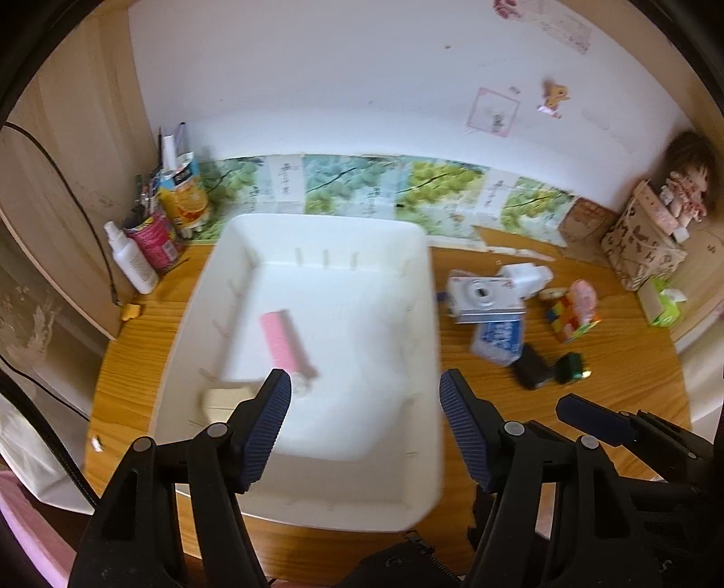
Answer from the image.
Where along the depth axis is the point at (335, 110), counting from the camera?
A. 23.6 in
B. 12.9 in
B
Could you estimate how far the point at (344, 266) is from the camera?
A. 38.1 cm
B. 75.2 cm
A
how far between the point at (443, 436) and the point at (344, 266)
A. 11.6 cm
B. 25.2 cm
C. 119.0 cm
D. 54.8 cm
B
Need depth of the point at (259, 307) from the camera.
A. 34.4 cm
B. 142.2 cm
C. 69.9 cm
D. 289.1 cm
A
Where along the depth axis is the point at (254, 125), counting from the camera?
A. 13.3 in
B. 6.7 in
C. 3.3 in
A
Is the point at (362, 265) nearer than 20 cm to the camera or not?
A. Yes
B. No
B
